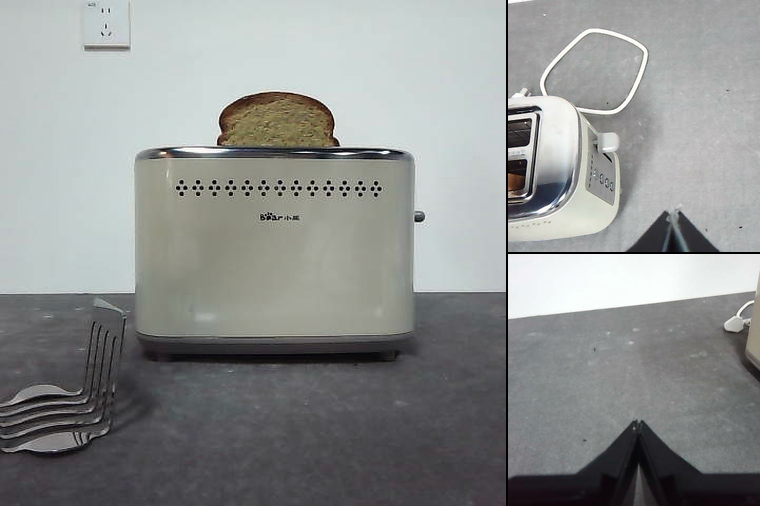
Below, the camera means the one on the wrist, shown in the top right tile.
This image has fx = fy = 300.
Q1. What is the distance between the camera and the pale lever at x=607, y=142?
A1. 387mm

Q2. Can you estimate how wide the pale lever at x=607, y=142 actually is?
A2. 32mm

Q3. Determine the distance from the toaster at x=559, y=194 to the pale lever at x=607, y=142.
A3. 94mm

